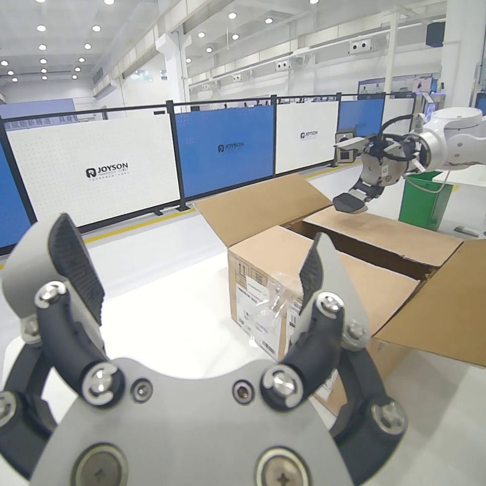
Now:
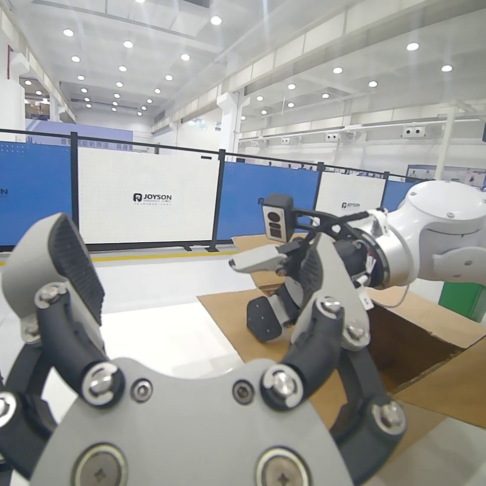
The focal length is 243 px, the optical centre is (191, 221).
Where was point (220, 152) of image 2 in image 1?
[168, 104]
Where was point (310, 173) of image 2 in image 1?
[266, 109]
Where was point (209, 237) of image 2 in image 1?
[177, 197]
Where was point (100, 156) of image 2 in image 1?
[41, 135]
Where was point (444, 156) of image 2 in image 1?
[392, 66]
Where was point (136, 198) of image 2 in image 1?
[89, 174]
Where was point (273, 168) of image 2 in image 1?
[230, 110]
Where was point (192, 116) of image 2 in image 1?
[133, 68]
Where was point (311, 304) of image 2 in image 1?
on the gripper
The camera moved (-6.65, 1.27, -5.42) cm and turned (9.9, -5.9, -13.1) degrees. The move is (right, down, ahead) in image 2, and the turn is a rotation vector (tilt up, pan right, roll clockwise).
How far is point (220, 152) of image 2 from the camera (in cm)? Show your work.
Same point in image 1: (168, 104)
Lens distortion: small
Without the rotation = (168, 104) rotated by (-9.9, 5.9, 13.1) degrees = (214, 153)
Disparity in x = 214 - 220 = -6 px, too small to triangulate
Depth by eye ≈ 253.7 cm
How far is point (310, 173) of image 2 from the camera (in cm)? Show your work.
Same point in image 1: (266, 109)
Lens distortion: small
Without the rotation = (266, 109) rotated by (-9.9, 5.9, 13.1) degrees = (308, 175)
Disparity in x = 308 - 310 = -2 px, too small to triangulate
Depth by eye ≈ 295.5 cm
